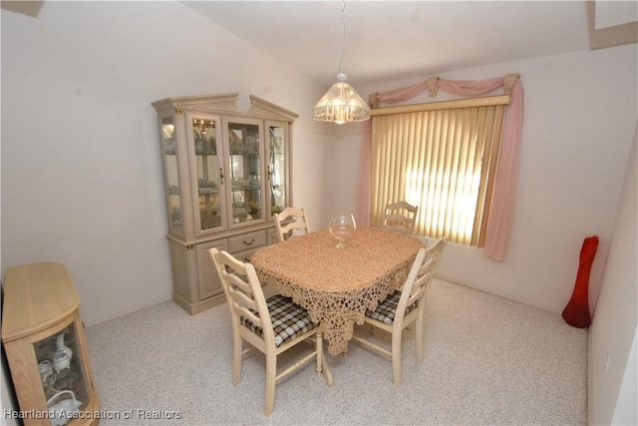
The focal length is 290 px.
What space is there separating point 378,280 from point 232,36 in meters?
2.73

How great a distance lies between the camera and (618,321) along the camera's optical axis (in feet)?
4.49

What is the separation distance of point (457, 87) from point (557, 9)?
1.02 metres

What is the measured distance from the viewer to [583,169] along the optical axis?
2373 mm

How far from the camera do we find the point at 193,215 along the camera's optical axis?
2445 mm

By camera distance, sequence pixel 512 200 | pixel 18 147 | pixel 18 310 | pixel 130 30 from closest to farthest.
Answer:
pixel 18 310 < pixel 18 147 < pixel 130 30 < pixel 512 200

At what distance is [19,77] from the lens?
1868mm

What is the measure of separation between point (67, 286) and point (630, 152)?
3.77m

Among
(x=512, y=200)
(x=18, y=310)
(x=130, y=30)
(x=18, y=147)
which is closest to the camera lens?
(x=18, y=310)

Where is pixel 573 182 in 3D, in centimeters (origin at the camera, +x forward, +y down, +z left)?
(243, -26, -213)

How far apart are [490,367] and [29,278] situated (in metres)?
2.90

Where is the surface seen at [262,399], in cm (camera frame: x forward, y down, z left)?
(170, 109, 33)

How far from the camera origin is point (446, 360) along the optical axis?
203 centimetres

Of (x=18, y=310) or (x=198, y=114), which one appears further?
(x=198, y=114)

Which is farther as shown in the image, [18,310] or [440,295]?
[440,295]

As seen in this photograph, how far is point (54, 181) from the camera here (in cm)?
207

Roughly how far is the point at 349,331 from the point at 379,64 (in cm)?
261

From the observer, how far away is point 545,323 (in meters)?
2.47

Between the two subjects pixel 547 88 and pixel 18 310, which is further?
pixel 547 88

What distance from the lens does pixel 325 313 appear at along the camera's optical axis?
5.00ft

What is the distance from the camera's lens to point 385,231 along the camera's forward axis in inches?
96.8

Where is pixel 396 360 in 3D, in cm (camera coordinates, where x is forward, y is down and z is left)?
(175, 89, -47)

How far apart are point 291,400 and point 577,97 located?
309 cm
